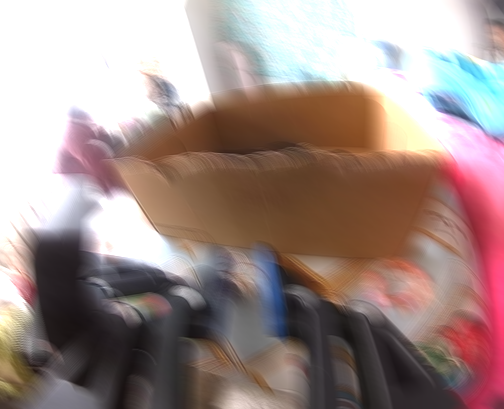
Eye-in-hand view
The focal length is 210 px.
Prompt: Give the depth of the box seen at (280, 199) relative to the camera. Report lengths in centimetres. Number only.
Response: 15

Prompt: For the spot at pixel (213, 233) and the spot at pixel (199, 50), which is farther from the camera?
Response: spot at pixel (199, 50)

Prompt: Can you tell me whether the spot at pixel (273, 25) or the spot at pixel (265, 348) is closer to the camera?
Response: spot at pixel (265, 348)

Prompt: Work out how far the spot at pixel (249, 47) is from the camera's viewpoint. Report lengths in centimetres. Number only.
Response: 174

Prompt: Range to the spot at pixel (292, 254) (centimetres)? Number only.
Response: 20

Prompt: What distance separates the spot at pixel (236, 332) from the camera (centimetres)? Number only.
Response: 15

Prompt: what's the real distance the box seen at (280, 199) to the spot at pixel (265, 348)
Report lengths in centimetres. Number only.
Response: 12

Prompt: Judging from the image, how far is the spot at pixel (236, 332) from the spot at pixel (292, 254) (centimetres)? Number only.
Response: 9

